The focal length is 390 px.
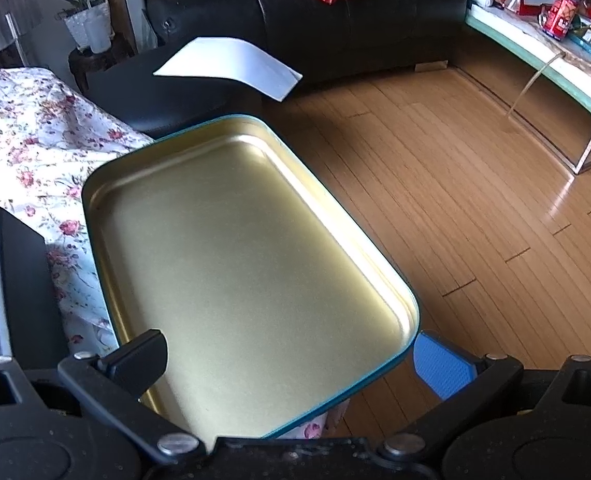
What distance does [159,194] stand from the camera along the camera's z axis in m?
0.36

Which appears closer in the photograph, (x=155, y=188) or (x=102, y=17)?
(x=155, y=188)

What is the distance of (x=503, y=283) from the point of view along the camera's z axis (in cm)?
70.3

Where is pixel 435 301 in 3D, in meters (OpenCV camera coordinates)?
(0.262, 0.115, 0.688)

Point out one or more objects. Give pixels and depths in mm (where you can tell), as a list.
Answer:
- glass coffee table (585, 69)
- black sofa (336, 17): 879 mm

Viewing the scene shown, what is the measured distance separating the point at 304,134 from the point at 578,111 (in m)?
1.04

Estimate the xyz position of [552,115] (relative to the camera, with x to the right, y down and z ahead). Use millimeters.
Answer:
(879, -427, 1062)

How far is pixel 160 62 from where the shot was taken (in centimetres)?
70.1

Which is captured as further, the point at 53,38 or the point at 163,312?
the point at 53,38

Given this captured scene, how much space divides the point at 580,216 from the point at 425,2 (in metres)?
0.75

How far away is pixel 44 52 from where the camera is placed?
33.79 inches

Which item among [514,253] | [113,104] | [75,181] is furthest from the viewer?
[514,253]

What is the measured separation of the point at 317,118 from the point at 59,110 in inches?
27.26

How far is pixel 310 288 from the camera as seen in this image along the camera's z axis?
0.982 feet

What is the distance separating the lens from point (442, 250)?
2.484 ft

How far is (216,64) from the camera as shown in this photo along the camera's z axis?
673 millimetres

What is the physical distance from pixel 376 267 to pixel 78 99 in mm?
538

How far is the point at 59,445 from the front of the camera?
0.157 ft
